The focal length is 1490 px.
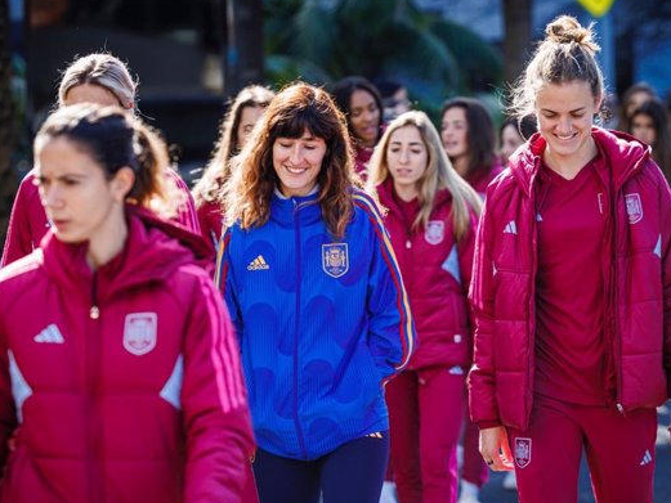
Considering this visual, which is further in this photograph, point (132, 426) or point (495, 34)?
point (495, 34)

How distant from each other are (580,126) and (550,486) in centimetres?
125

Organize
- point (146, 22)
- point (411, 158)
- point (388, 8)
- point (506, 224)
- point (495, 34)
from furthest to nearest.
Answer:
point (495, 34) > point (388, 8) > point (146, 22) > point (411, 158) > point (506, 224)

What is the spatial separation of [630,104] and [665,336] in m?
4.80

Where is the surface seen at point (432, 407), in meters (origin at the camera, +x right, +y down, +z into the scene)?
(0.45, 0.73, 6.99)

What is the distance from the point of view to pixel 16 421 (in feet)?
12.5

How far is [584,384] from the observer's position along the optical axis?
16.9ft

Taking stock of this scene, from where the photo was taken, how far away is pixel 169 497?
3.71 meters

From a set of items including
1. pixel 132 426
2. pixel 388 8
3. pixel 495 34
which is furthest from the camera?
pixel 495 34

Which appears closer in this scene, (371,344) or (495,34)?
(371,344)

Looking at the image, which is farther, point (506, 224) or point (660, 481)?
point (660, 481)

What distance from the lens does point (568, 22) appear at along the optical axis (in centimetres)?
547

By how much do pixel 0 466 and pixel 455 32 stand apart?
866 inches

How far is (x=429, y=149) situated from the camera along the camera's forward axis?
24.0ft

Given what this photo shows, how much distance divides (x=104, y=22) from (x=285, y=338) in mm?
13336

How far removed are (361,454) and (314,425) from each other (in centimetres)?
21

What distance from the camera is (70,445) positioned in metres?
3.65

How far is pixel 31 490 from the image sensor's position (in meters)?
3.67

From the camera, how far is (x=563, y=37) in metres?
5.37

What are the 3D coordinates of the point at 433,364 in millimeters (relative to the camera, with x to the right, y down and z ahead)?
(460, 533, 7012)

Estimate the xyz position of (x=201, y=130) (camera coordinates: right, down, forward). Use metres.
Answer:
(-1.71, -1.55, 19.11)

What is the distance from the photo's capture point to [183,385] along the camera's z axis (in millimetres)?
3702

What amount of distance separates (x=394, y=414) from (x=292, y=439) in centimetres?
198
